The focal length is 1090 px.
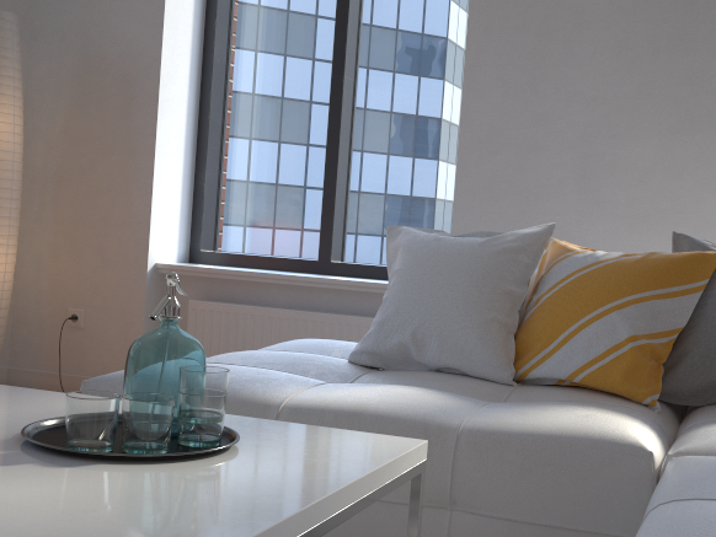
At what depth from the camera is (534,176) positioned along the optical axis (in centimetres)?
405

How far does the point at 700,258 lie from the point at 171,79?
2628 millimetres

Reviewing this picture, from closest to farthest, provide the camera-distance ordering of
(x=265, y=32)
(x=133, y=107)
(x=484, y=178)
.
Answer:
(x=484, y=178) → (x=133, y=107) → (x=265, y=32)

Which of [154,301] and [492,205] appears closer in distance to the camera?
[492,205]

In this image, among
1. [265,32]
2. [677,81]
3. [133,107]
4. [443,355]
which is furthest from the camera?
[265,32]

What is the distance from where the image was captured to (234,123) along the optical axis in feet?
16.4

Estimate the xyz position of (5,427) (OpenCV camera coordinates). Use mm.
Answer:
(-560, 253, 1779)

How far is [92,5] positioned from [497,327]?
8.79ft

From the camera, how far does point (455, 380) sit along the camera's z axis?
9.22 feet

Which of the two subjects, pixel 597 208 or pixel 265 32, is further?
pixel 265 32

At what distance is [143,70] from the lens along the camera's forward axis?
4.62 metres

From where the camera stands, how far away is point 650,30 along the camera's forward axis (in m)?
3.90

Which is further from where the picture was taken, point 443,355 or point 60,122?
point 60,122

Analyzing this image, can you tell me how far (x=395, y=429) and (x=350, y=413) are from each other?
0.38 feet

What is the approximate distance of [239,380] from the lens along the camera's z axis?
258 centimetres

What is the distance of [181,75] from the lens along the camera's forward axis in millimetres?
4752

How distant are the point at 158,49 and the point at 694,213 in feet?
7.48

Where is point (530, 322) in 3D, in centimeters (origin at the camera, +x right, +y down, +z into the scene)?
(46, 14, 289)

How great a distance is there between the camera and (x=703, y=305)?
9.09 feet

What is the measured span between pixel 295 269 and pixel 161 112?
0.87 meters

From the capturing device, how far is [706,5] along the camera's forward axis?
3827 millimetres

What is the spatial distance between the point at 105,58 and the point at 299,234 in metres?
1.11

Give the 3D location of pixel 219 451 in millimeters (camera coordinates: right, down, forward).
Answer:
(-212, 282, 1692)
